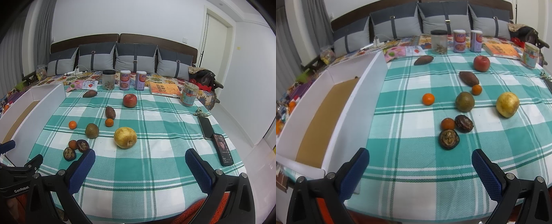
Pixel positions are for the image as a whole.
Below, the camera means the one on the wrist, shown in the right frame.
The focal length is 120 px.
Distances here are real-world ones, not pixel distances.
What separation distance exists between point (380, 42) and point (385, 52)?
82.8cm

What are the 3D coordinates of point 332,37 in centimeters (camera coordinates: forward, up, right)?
(128.0, 107.7, -118.8)

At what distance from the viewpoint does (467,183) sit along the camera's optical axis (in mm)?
180

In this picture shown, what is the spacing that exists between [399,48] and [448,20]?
0.895 m

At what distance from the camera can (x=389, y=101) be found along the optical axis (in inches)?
14.57

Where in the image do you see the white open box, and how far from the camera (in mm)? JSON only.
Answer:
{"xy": [320, 125], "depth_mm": 346}

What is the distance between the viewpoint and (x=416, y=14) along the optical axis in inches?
42.13

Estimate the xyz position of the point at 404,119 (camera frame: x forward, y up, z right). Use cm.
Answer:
(31.1, -2.0, -2.5)

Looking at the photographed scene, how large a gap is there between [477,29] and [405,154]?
1507mm

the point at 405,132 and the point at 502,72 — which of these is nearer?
the point at 405,132

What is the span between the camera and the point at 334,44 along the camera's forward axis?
121.4 cm

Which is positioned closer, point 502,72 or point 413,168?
point 413,168

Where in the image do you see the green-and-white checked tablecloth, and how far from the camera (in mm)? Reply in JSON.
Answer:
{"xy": [461, 161], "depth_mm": 212}

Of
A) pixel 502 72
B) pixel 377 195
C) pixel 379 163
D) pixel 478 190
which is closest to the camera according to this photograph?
pixel 478 190

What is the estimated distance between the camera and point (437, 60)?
51.5 centimetres

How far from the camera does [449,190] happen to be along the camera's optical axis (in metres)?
0.180

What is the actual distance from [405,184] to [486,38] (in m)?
1.485

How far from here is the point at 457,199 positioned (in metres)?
0.165

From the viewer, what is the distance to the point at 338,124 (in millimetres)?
193
